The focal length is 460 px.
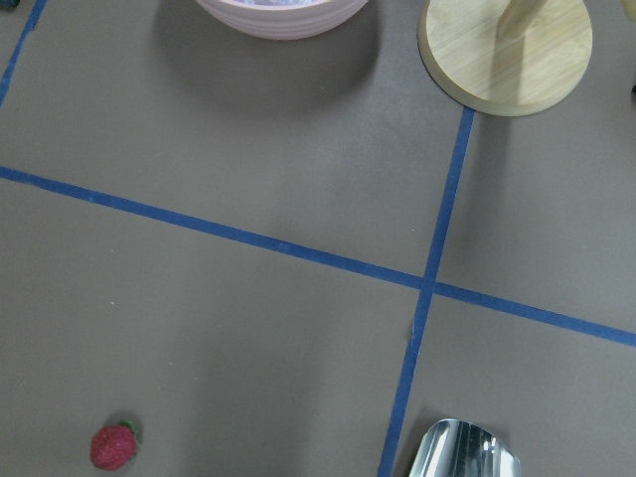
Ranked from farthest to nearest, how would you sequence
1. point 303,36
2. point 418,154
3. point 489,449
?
point 418,154 > point 303,36 > point 489,449

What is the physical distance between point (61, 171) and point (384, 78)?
0.944 feet

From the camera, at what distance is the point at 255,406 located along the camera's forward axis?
35.4 centimetres

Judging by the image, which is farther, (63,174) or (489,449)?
(63,174)

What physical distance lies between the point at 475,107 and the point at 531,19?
0.078m

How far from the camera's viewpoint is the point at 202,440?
0.350 m

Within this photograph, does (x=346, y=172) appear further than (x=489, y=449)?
Yes

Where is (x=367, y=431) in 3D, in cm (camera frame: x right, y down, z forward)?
(3.7, 14.9, 35.1)

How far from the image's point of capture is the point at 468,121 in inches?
15.55

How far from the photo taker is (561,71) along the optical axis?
0.391 m

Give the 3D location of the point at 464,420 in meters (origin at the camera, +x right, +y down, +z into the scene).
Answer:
(0.111, 0.141, 0.352)

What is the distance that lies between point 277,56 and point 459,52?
158 millimetres

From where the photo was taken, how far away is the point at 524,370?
358 mm

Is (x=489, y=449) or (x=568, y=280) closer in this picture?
(x=489, y=449)

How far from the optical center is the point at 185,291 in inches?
14.56

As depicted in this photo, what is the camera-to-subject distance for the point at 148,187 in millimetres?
385

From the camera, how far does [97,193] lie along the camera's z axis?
384 mm

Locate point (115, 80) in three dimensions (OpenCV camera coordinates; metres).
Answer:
(-0.178, -0.137, 0.403)

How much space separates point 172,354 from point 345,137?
0.743 ft

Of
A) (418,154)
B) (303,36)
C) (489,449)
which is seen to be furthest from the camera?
(418,154)

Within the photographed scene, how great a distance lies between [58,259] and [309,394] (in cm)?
23.1

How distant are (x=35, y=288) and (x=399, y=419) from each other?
0.308m

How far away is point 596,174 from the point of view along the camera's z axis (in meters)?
0.386
